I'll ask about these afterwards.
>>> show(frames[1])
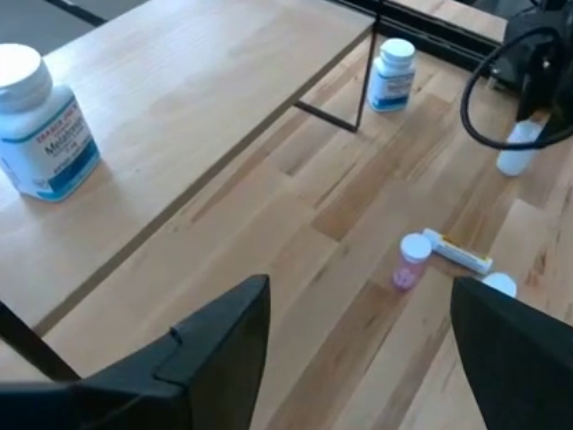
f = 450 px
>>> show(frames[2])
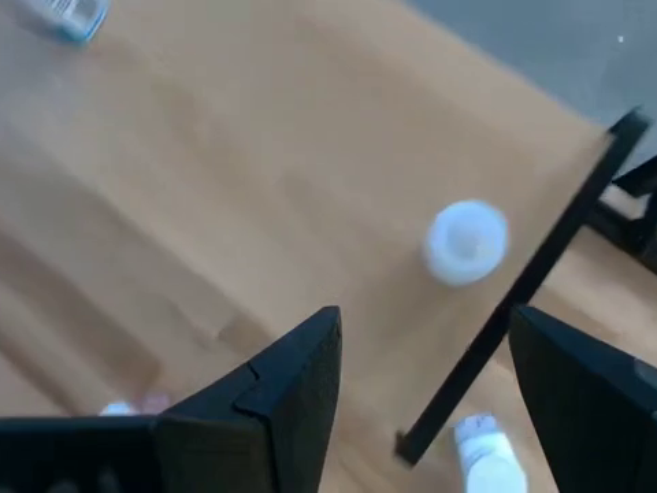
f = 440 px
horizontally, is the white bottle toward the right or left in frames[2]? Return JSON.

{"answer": "right"}

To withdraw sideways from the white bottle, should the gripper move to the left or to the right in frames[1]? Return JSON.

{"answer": "right"}

